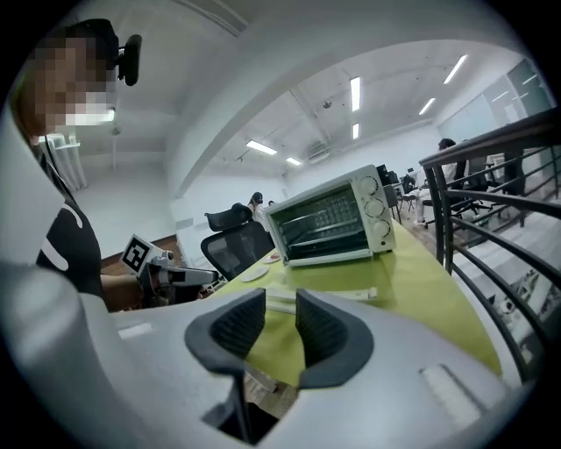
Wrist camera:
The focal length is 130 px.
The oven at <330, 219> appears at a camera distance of 0.46 metres.
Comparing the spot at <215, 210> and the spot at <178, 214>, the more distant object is the spot at <215, 210>.
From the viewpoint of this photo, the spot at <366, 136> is 4.28 metres away.
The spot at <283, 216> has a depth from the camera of 0.55 metres.
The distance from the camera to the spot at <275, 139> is 3.76 metres.
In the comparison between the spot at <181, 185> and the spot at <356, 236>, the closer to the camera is the spot at <356, 236>.
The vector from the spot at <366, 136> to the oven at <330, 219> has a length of 6.22 metres.
